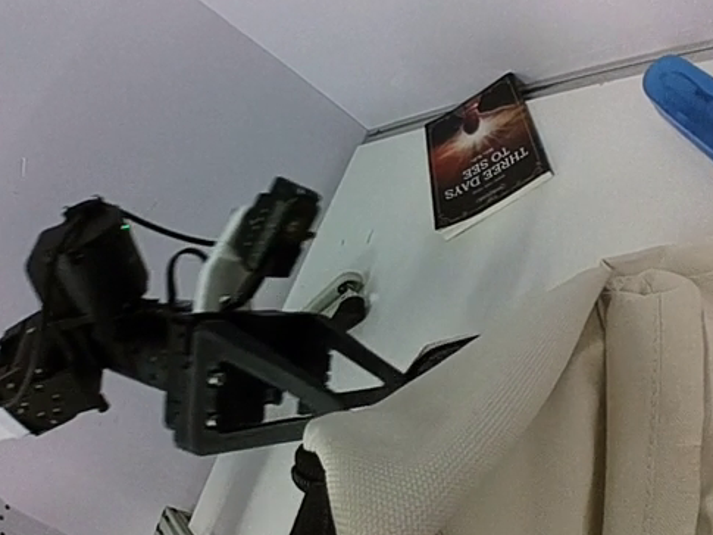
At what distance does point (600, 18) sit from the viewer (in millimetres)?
467

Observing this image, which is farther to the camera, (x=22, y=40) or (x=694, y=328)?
(x=22, y=40)

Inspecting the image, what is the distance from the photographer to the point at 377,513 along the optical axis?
0.255 feet

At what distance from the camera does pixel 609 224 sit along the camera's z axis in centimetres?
41.6

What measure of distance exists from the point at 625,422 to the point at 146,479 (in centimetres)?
71.1

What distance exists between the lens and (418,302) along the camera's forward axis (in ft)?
1.855

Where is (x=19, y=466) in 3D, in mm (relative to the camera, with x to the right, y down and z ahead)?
(-479, 289, 577)

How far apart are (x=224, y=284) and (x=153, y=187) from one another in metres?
0.497

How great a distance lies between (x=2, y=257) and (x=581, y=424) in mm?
691

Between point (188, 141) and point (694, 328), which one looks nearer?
point (694, 328)

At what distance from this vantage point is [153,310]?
30.4cm

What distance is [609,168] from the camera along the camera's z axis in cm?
44.0

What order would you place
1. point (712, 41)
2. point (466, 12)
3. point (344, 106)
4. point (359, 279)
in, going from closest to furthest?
point (712, 41), point (466, 12), point (359, 279), point (344, 106)

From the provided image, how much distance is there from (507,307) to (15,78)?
69.7 cm

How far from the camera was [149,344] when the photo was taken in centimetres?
29.3

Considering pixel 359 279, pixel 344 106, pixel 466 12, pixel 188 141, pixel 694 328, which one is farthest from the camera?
pixel 344 106

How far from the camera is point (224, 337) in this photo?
0.755 feet

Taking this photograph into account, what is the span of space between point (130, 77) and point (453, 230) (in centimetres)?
51.6

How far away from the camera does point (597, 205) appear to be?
0.434 metres

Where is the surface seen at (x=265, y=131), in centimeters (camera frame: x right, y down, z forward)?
(-15.0, -22.2, 80.0)

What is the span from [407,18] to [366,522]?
0.646m

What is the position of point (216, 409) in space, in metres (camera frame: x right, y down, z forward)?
(-0.067, 0.068, 0.231)
